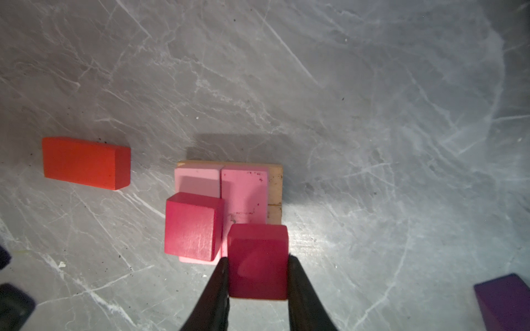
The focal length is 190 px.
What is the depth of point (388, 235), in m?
0.137
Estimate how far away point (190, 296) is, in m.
0.161
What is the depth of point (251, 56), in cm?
13.1
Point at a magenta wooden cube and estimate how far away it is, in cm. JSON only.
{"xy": [258, 246], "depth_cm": 8.8}
